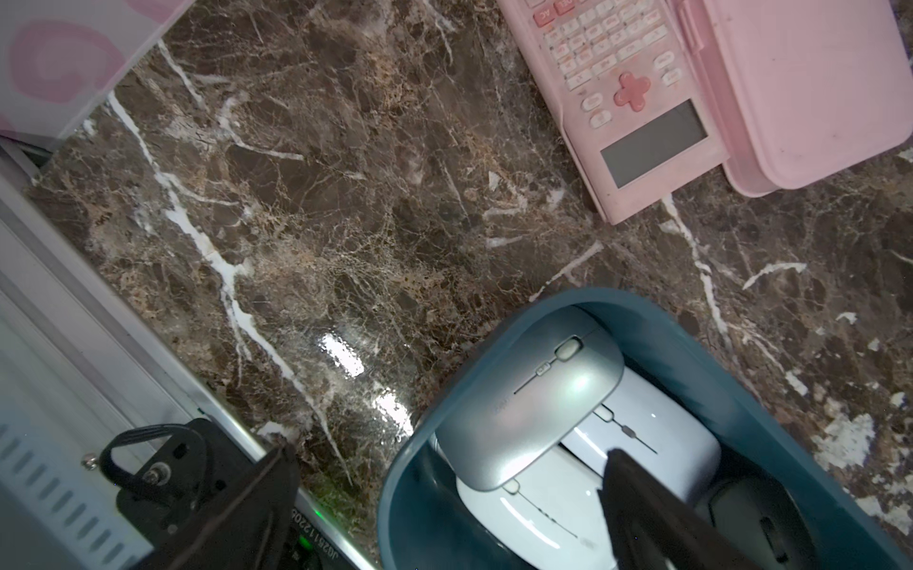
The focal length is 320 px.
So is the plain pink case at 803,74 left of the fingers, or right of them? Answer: right
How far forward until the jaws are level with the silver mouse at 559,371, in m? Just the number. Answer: 0.068
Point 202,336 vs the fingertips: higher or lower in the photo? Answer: higher
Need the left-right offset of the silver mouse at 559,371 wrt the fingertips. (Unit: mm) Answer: 59 right
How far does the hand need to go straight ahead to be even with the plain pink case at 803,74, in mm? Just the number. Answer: 134
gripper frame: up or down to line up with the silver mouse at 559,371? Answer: down
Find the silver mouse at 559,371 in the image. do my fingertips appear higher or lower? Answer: lower
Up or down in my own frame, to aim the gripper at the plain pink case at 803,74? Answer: up
